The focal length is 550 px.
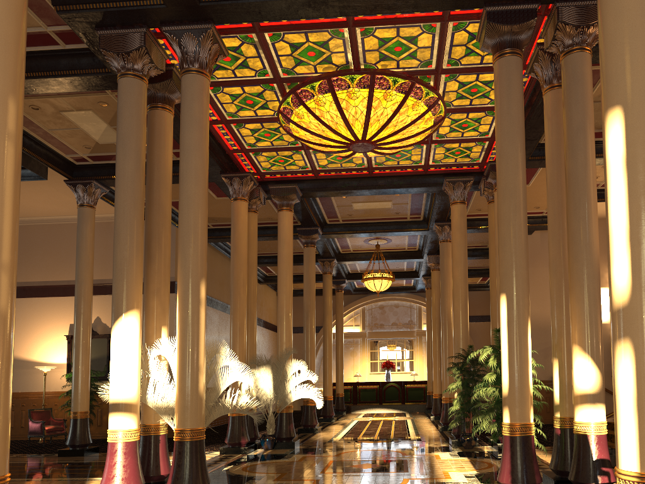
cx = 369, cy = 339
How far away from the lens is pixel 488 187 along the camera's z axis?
1208 cm

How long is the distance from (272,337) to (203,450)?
20798mm

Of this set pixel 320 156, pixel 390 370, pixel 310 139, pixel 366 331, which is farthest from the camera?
pixel 366 331

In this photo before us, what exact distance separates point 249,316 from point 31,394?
7.66 m

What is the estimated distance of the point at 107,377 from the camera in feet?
49.7

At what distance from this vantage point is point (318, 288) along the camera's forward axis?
1102 inches

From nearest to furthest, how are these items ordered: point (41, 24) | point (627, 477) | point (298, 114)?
point (627, 477) < point (41, 24) < point (298, 114)

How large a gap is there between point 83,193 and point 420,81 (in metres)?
7.74

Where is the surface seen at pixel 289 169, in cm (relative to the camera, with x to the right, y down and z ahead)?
(-175, -380, 1221)

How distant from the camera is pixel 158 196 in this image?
7650mm

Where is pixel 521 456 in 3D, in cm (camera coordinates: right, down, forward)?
(180, 133, 625)

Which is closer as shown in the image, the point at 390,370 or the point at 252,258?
the point at 252,258

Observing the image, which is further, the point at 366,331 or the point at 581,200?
the point at 366,331

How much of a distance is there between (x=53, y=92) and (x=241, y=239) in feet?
14.0

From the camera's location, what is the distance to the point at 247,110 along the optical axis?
9.54 m

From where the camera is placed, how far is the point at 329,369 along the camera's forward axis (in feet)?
64.6

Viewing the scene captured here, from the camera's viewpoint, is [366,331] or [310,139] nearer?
[310,139]

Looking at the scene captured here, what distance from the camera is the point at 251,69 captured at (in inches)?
326

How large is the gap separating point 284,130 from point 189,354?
211 inches

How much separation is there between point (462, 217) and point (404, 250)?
7.97 m

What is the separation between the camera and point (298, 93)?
877 cm

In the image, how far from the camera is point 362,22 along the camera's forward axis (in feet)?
23.7

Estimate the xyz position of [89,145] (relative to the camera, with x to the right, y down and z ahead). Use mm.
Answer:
(-5534, -3837, 10853)
